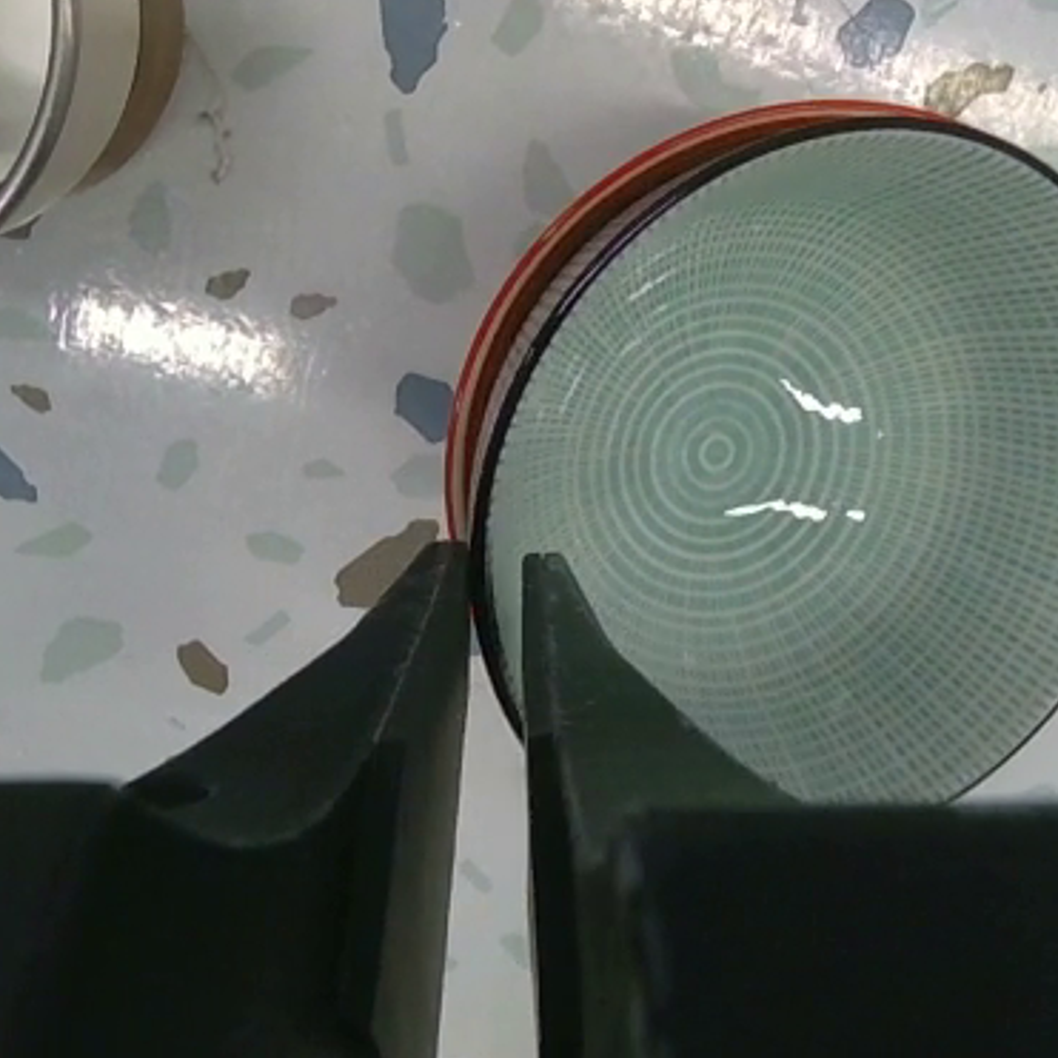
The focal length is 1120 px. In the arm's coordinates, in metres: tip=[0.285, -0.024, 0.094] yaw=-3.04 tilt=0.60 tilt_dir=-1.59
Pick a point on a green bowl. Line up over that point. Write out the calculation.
Green bowl: at (834, 434)
Going straight down, the gripper lands at: (489, 507)
Offset right in the picture ~ 0.061 m
Offset up in the picture ~ 0.006 m
Picture right, in the arm's axes = (cos(yaw), sin(yaw)) = (cos(-3.04), sin(-3.04)) = (-0.995, -0.101)
Picture up, in the arm's axes = (-sin(yaw), cos(yaw)) = (0.101, -0.995)
Move = offset right * picture right + offset up * picture up = 0.061 * (-0.995, -0.101) + 0.006 * (0.101, -0.995) = (-0.060, -0.012) m
New position = tip + move = (0.285, -0.024) + (-0.060, -0.012) = (0.225, -0.036) m
Distance to move = sqrt((-0.060)**2 + (-0.012)**2) = 0.061 m
Lined up before the move (within 0.02 m)? 0.061 >= 0.02, so no
